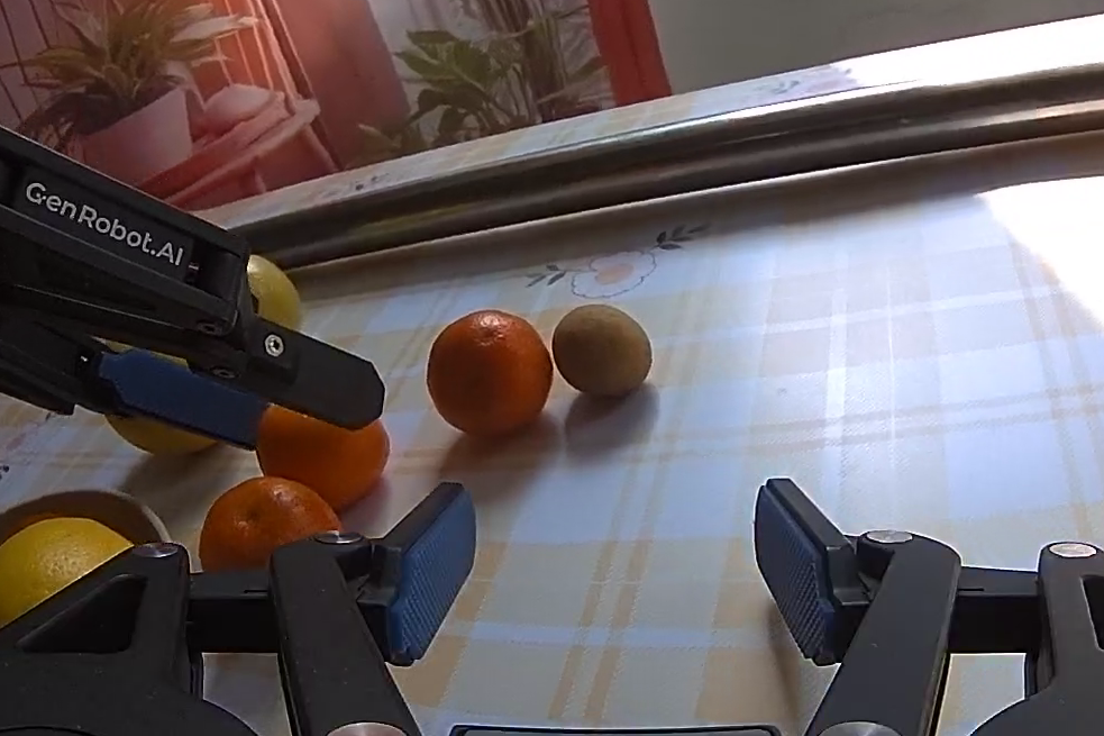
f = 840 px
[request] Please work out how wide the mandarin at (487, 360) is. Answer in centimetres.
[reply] 3.6 centimetres wide.
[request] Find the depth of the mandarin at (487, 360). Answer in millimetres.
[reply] The mandarin at (487, 360) sits about 225 millimetres away.
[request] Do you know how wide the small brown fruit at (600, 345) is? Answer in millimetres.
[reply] About 27 millimetres across.
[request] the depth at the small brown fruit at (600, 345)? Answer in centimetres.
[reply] Around 22.7 centimetres.
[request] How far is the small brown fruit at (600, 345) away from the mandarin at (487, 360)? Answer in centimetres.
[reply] It comes to 3.1 centimetres.
